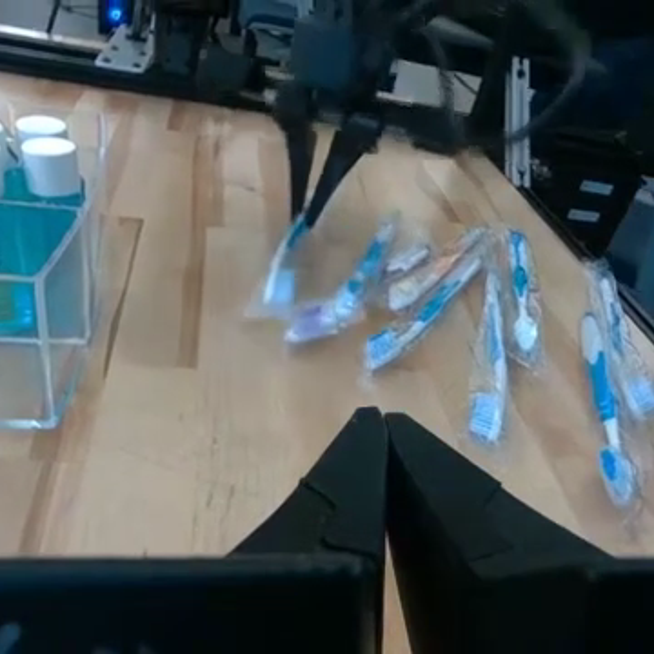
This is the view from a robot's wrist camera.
To center the gripper on the toothbrush at (620, 475), go left or right?
right

How much more forward travel do the fingers need to be level with the white cap at (46, 153)? Answer in millimeters. Number only.
123

In the gripper's own coordinates, how far up or down is the white cap at (46, 153) from its approach axis? Answer in millimeters. Number only. Count down as positive.
-45

How should I move, left or right, to get my gripper in line with the white cap at (46, 153)?
left

